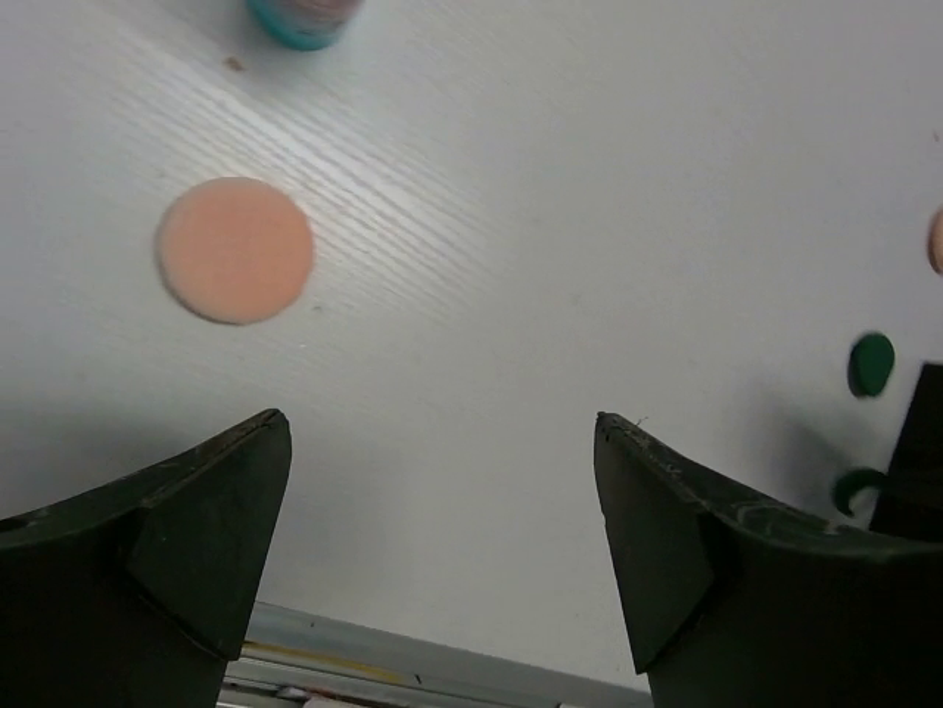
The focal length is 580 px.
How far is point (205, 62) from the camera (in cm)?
22.8
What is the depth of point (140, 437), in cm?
23.4
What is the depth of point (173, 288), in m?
0.233
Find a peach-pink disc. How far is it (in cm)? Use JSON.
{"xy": [236, 248], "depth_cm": 23.4}
